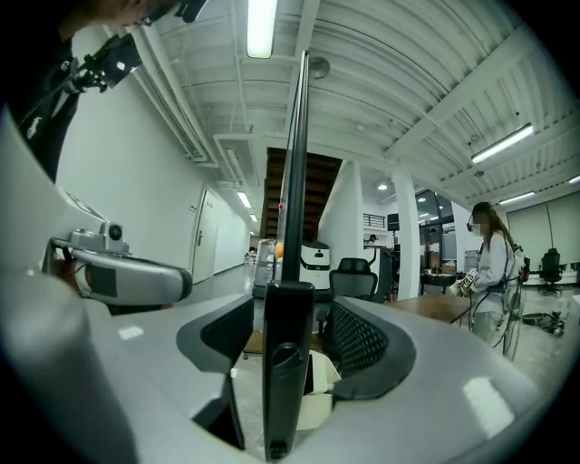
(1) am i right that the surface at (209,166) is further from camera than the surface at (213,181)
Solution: no
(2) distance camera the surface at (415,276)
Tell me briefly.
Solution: Looks like 1.58 m.
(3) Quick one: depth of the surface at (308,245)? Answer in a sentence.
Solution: That's 2.41 m.
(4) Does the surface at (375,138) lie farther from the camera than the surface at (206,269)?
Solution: no
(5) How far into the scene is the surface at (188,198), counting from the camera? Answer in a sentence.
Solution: The camera is 2.15 m from the surface at (188,198).
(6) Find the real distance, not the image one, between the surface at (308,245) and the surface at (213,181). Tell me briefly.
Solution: Just about 2.67 m.
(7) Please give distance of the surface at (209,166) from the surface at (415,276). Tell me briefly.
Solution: Close to 3.88 m.
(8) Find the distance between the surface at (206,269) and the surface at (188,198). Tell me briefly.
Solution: Estimated: 1.75 m.
